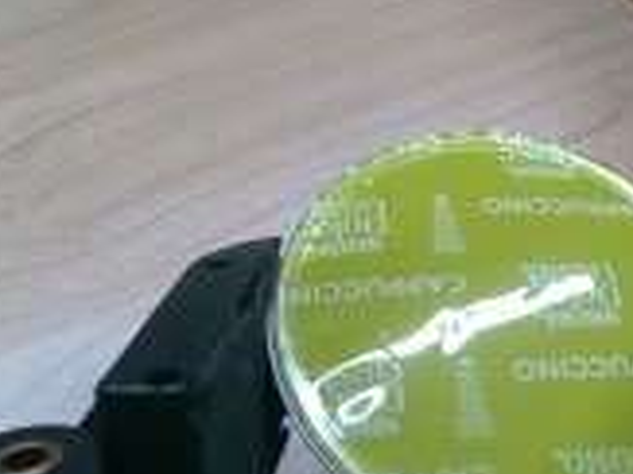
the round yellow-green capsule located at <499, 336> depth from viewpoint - 7.9 centimetres
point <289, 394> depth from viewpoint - 7.7 centimetres
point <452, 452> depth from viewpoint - 7.3 centimetres
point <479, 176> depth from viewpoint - 8.9 centimetres
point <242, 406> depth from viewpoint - 8.1 centimetres
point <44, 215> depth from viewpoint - 18.7 centimetres
